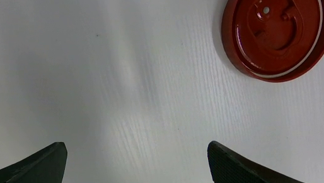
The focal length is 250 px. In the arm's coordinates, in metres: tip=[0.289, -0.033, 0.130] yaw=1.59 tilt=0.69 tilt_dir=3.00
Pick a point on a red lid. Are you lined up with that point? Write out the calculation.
Red lid: at (277, 20)
Going straight down, the gripper lands at: (122, 113)
Gap right in the image ~ 0.164 m
Gap up in the image ~ 0.095 m
Image right, in the arm's axes = (cos(yaw), sin(yaw)) = (cos(1.59), sin(1.59)) = (-0.019, 1.000)
Image up, in the arm's axes = (-sin(yaw), cos(yaw)) = (-1.000, -0.019)
Move = gap right * image right + gap up * image up = 0.164 * (-0.019, 1.000) + 0.095 * (-1.000, -0.019) = (-0.098, 0.162) m
Target = tip + move = (0.289, -0.033) + (-0.098, 0.162) = (0.191, 0.129) m
Distance to move = sqrt((-0.098)**2 + 0.162**2) = 0.189 m
Lined up (within 0.02 m)? 0.189 >= 0.02, so no
